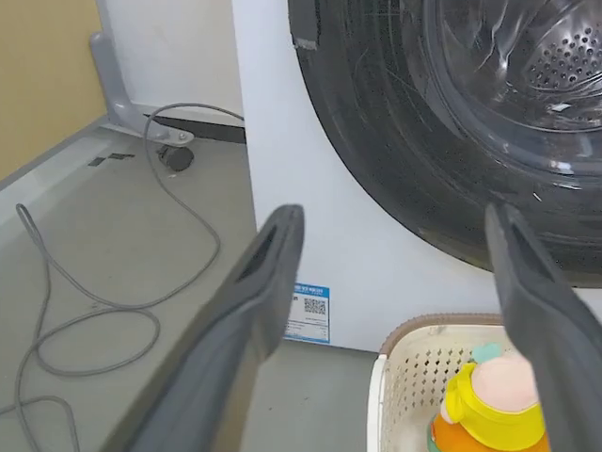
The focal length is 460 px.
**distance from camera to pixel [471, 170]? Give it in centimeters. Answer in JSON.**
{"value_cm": 40.0}

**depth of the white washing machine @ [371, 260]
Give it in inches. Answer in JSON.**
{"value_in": 20.0}

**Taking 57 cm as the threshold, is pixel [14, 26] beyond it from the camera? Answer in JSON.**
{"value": true}

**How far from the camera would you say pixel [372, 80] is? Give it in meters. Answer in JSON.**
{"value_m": 0.355}

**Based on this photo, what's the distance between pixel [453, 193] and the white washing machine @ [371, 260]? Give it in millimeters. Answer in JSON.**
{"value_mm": 141}

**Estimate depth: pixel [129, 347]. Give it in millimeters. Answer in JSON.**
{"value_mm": 696}

